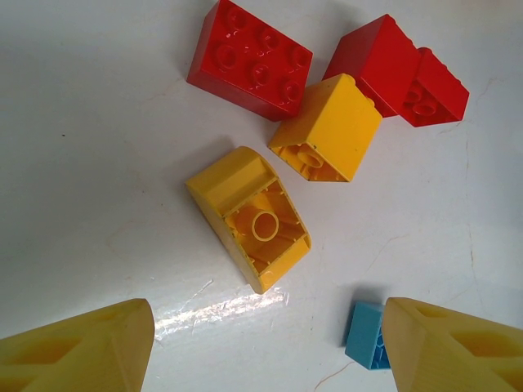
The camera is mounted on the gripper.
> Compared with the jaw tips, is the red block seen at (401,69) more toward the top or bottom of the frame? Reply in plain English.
The red block seen at (401,69) is nearer the top of the frame than the jaw tips.
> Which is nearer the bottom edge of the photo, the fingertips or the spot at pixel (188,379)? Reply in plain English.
The spot at pixel (188,379) is closer to the bottom edge than the fingertips.
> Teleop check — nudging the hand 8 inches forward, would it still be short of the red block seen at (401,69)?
no
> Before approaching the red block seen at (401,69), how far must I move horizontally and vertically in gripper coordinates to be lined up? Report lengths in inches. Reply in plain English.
Aligning the claw with the red block seen at (401,69) in the gripper frame takes 2.7 inches to the right and 2.3 inches up.
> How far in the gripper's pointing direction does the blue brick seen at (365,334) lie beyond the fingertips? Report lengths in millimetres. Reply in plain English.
Looking down the gripper's axis, the fingertips are behind the blue brick seen at (365,334) by 60 millimetres.
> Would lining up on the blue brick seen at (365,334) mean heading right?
yes
